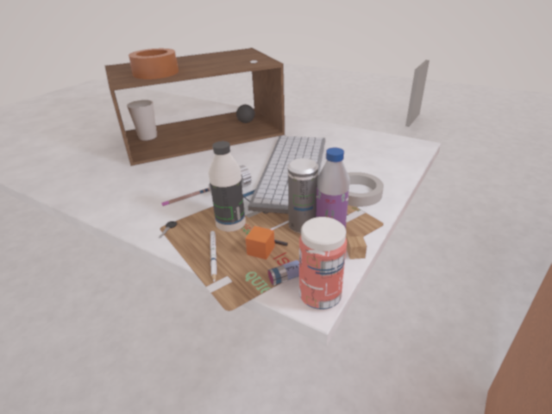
**Please compare the ball seen at (245, 113) and the cube seen at (356, 247) and say which is nearer to the camera. Format: JSON**
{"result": "cube"}

**what depth is point (423, 222) at
Measure in centimeters. Format: JSON**
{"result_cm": 223}

**distance from camera to point (348, 257), in centimeters? Format: JSON**
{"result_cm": 65}

**Depth estimate for the bottle seen at (226, 189), please. Measure in centimeters. Format: JSON**
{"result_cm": 67}

**Distance between the bottle seen at (226, 189) and point (348, 257) please
Measure in centimeters. Format: JSON**
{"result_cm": 24}

